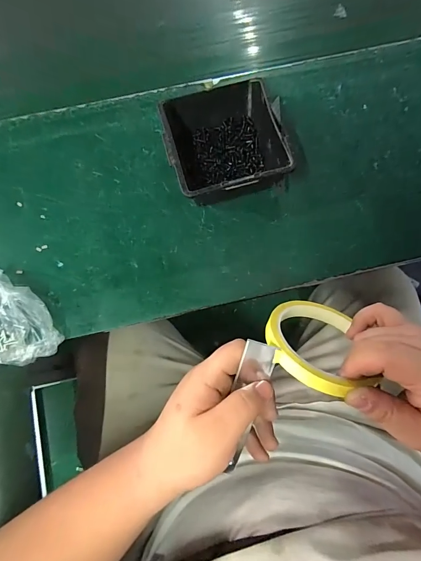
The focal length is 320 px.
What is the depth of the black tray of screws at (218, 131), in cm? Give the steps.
Opposite edges: (168, 159), (282, 126)
Actual span: about 13.1 cm
Apparent span = sqrt((282 - 168)^2 + (159 - 126)^2) = 119 px
Distance from the camera = focal length * actual span / apparent span = 320 * 13.1 / 119 = 35.2 cm
